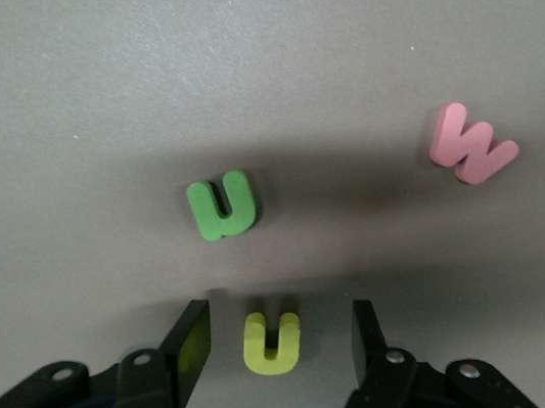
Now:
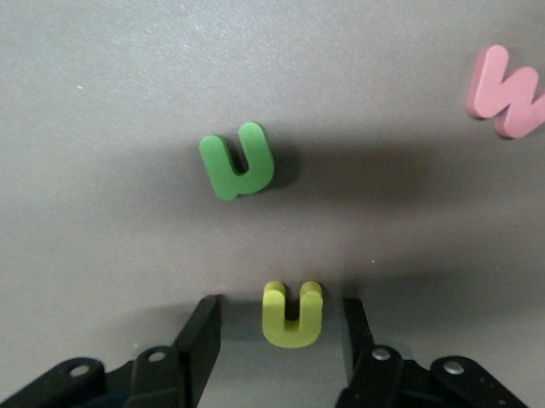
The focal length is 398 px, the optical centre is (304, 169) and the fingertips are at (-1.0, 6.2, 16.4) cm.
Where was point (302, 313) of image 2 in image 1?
[280, 343]
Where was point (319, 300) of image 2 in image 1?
[297, 330]
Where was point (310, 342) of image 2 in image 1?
[288, 369]
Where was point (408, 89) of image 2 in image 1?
[378, 138]
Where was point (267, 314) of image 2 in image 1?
[248, 344]
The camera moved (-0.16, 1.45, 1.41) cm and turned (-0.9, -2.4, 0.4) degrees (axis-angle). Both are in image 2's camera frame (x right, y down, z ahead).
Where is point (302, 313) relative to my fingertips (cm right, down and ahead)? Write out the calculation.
Same point in image 1: (280, 343)
Lens distortion: small
Corrected for the turn = (280, 343) rotated by (0.9, 2.4, -0.4) degrees = (298, 335)
Parallax in y = 335 - 313 = 22 px
Pixels from centre = 335 - 169 = 166 px
Depth = (focal length · move down - pixels from centre · move ahead) / parallax = (398 · 1.45 - 166 · 1.41) / 22 = (577.1 - 234.06) / 22 = 343.04 / 22 = 15.6 cm
Right of the camera = (x - centre x) · depth / focal length = (302 - 304) · 15.6 / 398 = -0.1 cm
Down from the camera = (y - centre y) · depth / focal length = (313 - 169) · 15.6 / 398 = 5.6 cm
Offset = (right, down, depth) - fingertips = (-0.1, 5.6, 15.6) - (-1.0, 6.2, 16.4) = (0.9, -0.6, -0.8) cm
Would the fingertips close on that exact spot? yes
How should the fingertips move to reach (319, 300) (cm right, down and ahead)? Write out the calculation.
Same point in image 1: (297, 330)
Lens distortion: small
Corrected for the turn = (297, 330) rotated by (0.9, 2.4, -0.4) degrees = (315, 323)
Parallax in y = 323 - 300 = 23 px
Pixels from centre = 323 - 169 = 154 px
Depth = (focal length · move down - pixels from centre · move ahead) / parallax = (398 · 1.45 - 154 · 1.41) / 23 = (577.1 - 217.14) / 23 = 359.96 / 23 = 15.7 cm
Right of the camera = (x - centre x) · depth / focal length = (319 - 304) · 15.7 / 398 = 0.6 cm
Down from the camera = (y - centre y) · depth / focal length = (300 - 169) · 15.7 / 398 = 5.2 cm
Offset = (right, down, depth) - fingertips = (0.6, 5.2, 15.7) - (-1.0, 6.2, 16.4) = (1.6, -1.0, -0.7) cm
Would the fingertips close on that exact spot? maybe
